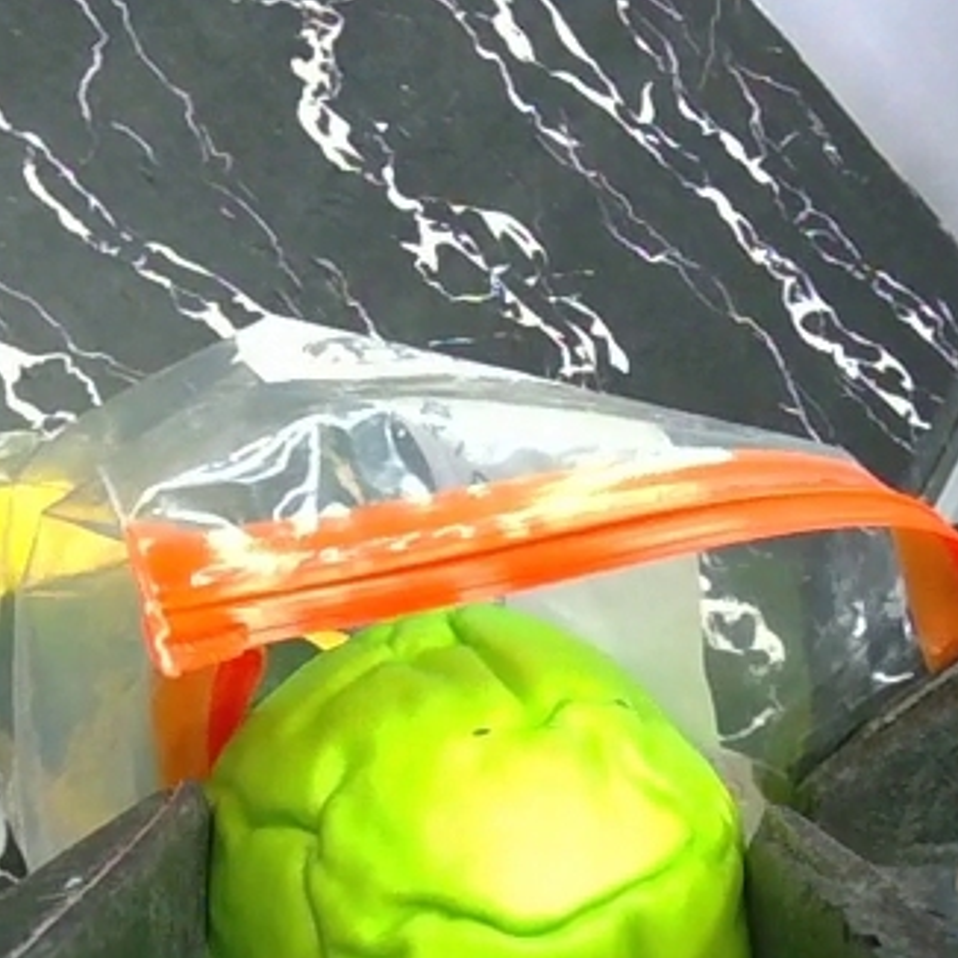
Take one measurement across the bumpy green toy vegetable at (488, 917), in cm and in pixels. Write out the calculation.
Actual span ≈ 5.6 cm
Opposite edges: (214, 941), (738, 896)
Span in the image = √((738 - 214)² + (941 - 896)²) = 526 px
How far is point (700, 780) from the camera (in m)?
0.136
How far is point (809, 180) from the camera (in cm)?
56.5
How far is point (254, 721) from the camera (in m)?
0.143
